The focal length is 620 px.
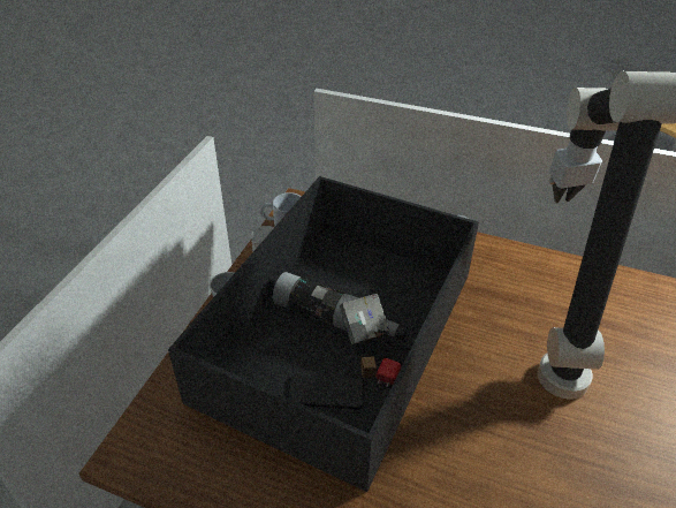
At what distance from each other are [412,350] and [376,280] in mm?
384

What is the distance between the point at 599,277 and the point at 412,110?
31.72 inches

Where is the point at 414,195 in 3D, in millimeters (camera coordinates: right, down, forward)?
(234, -182, 1903)

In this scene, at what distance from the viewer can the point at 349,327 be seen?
4.180 ft

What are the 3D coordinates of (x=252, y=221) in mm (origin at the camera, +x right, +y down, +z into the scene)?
(-378, -143, 2714)

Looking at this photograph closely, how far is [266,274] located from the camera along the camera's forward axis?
1381 millimetres

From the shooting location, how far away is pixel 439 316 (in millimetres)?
1257

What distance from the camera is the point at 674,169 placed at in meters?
1.565

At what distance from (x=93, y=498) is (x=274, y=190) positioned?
1.605m

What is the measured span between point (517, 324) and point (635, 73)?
63.6 centimetres

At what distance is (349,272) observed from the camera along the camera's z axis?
149.9 cm

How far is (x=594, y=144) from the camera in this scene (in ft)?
3.828

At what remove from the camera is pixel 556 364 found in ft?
3.913

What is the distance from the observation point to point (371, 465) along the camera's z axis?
105.5 cm

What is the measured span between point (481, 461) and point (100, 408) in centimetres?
95.5

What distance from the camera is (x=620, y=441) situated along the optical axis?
1.179 meters

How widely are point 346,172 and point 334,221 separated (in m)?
0.409

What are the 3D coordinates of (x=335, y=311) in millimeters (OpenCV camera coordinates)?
(-5, 123, 1321)
